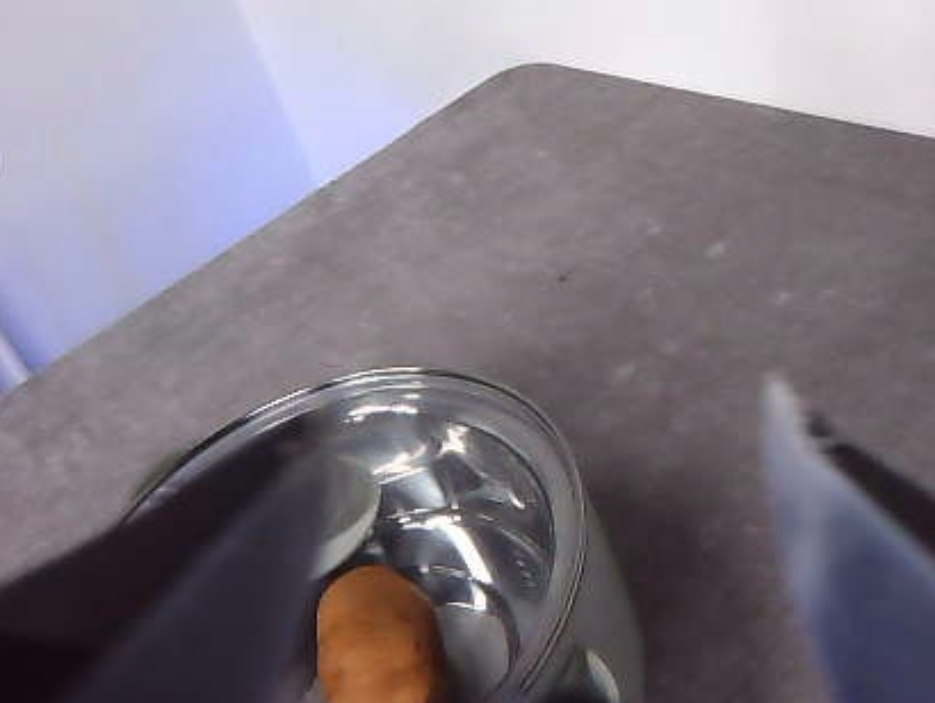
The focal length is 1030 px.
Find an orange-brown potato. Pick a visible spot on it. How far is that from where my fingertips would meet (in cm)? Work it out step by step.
Where the fingertips would meet: at (555, 430), depth ≈ 13.4 cm
Orange-brown potato: at (379, 667), depth ≈ 44.0 cm
Forward = object depth − fingertip depth = 44.0 − 13.4 = 30.6 cm
Right of the fingertips ≈ -7.5 cm
Down from the fingertips ≈ 16.0 cm
Distance = √(forward² + right² + down²) = √(30.6² + (-7.5)² + 16.0²) = 35.3 cm
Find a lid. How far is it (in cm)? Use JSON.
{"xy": [459, 487], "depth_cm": 53.5}
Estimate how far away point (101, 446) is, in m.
0.769
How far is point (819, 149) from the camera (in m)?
0.858
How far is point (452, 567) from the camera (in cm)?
55.5
